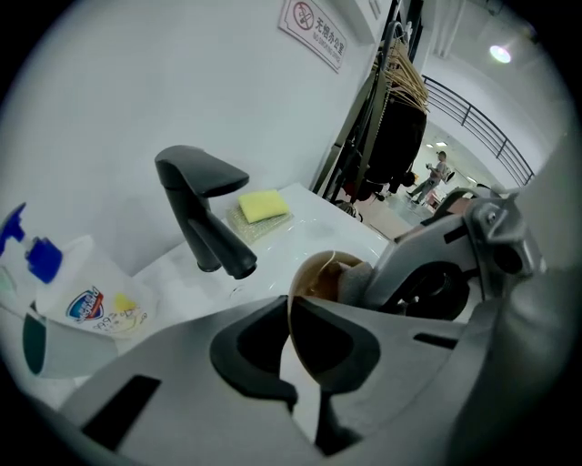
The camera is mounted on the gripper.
Question: Of the two, pixel <235, 208> and the black faucet at pixel <205, 214>, which is closest to the camera?
Answer: Pretty sure it's the black faucet at pixel <205, 214>.

Question: Figure out whether pixel <345, 264> or pixel <186, 312> is nearer the camera.
Answer: It's pixel <345, 264>.

Question: From this vantage point, how far off is pixel <255, 128>?
Answer: About 223 mm.

Question: Depth estimate for pixel <196, 284>, please.
Answer: I'd say 182 mm.

